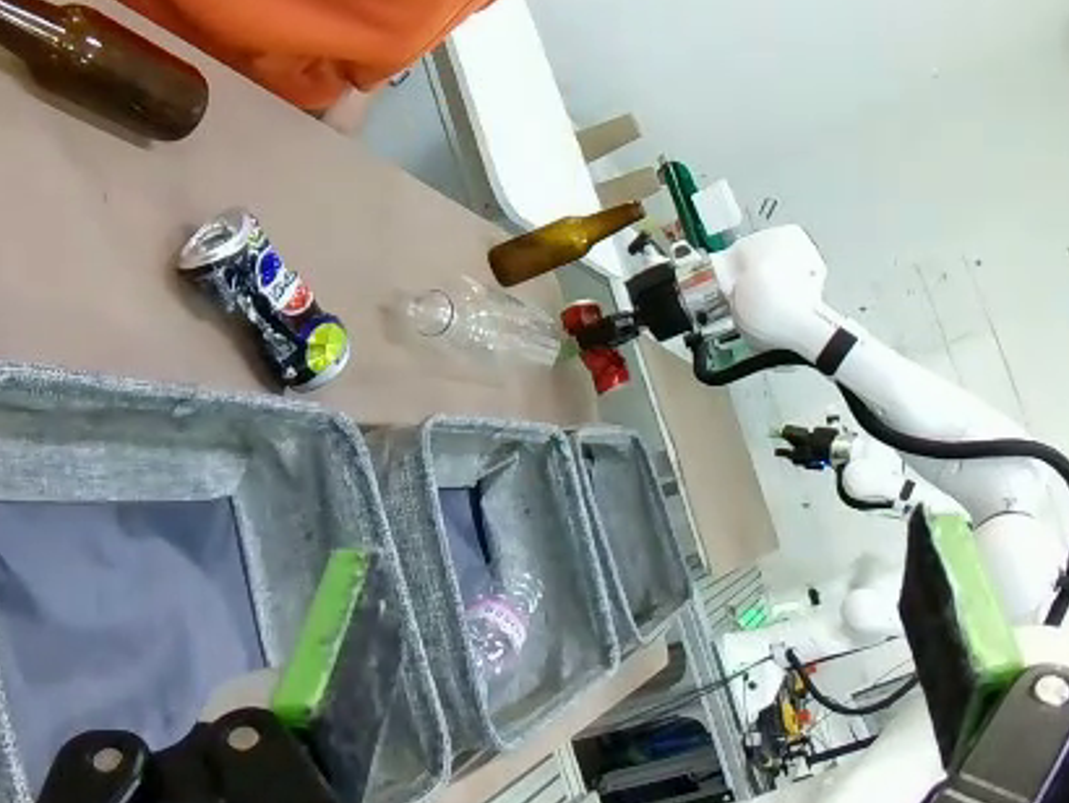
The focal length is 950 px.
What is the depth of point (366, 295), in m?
0.81
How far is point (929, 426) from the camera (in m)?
0.95
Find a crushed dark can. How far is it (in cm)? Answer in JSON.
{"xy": [230, 259], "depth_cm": 57.1}
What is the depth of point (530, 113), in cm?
163.2
